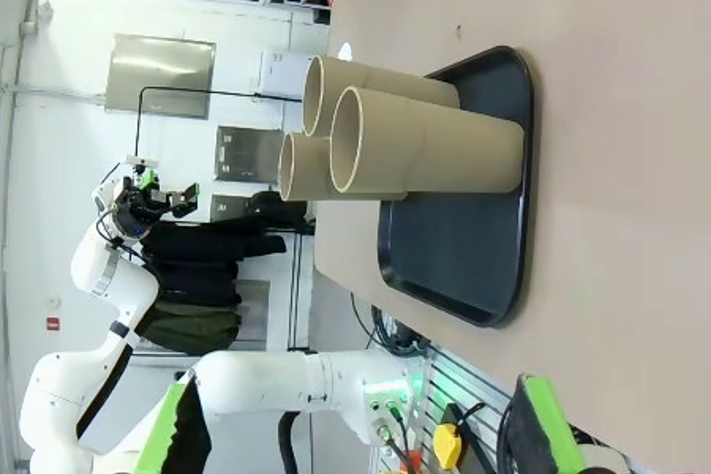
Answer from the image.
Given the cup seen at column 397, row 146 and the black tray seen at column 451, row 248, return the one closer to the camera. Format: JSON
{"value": "cup"}

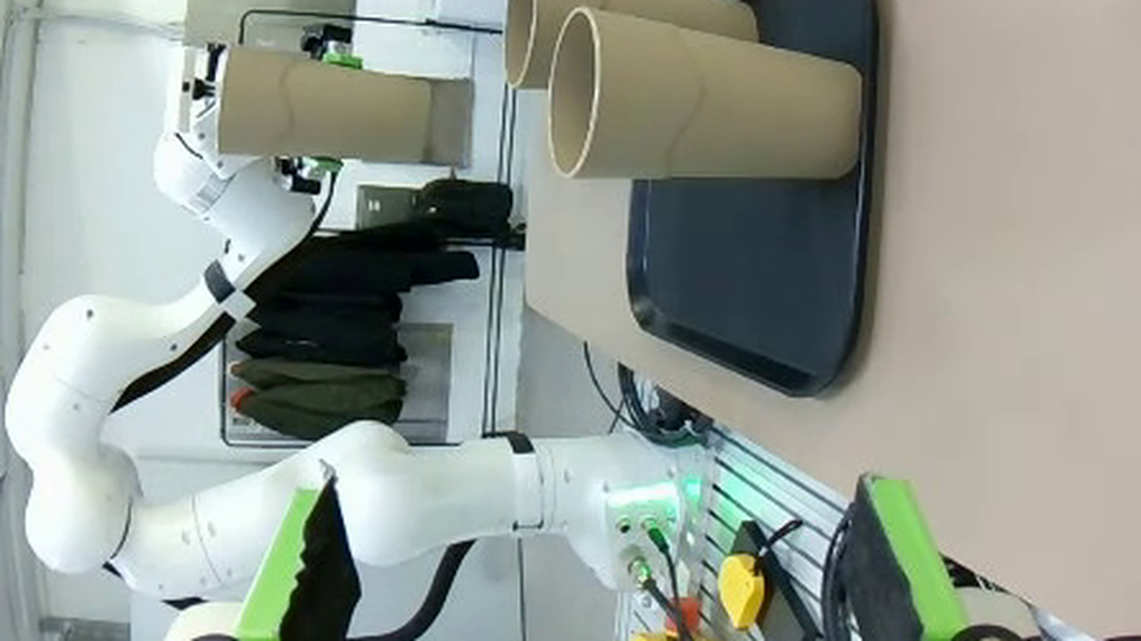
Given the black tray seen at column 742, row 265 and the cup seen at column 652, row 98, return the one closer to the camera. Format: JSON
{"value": "cup"}

